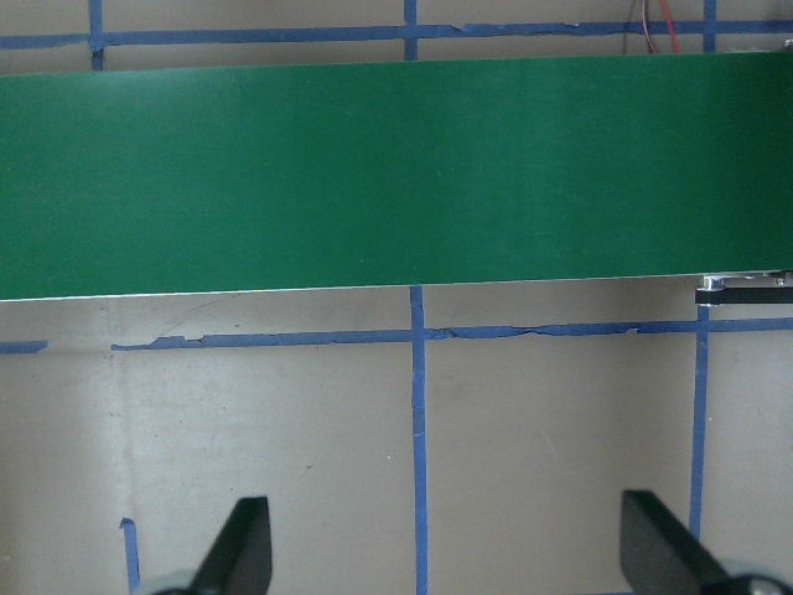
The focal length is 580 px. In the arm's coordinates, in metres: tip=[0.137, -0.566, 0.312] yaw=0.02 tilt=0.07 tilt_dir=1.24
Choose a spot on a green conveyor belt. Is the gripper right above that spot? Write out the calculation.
Green conveyor belt: pixel (565, 167)
Going straight down, the gripper lands at: (405, 350)
Gap right in the picture ≈ 0.110 m
Gap up in the picture ≈ 0.134 m
Picture right, in the arm's axes = (cos(yaw), sin(yaw)) = (cos(0.02), sin(0.02)) = (1.000, 0.020)
Picture up, in the arm's axes = (-sin(yaw), cos(yaw)) = (-0.020, 1.000)
Move = gap right · picture right + gap up · picture up = 0.110 · (1.000, 0.020) + 0.134 · (-0.020, 1.000) = (0.107, 0.136) m
New position = tip + move = (0.137, -0.566) + (0.107, 0.136) = (0.244, -0.430) m
Length of the move = √(0.107² + 0.136²) = 0.173 m
Lined up (within 0.02 m)? 0.173 ≥ 0.02, so no
